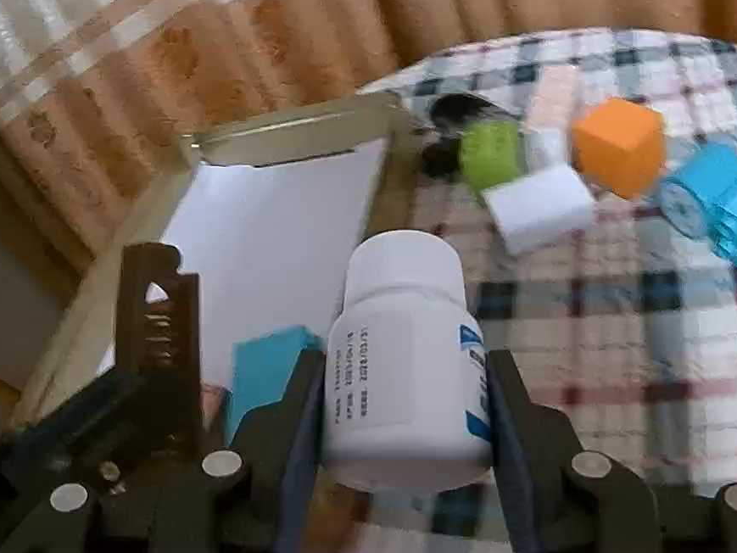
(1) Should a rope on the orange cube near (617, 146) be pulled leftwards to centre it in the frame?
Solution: Yes.
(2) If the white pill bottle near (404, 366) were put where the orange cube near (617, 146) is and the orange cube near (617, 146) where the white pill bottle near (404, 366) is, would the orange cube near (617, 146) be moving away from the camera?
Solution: No.
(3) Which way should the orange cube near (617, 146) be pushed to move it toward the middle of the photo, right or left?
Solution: Left.
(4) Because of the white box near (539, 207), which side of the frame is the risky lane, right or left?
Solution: Right.
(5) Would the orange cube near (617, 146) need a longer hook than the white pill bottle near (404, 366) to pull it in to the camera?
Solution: Yes.
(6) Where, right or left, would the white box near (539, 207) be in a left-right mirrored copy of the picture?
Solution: Left.
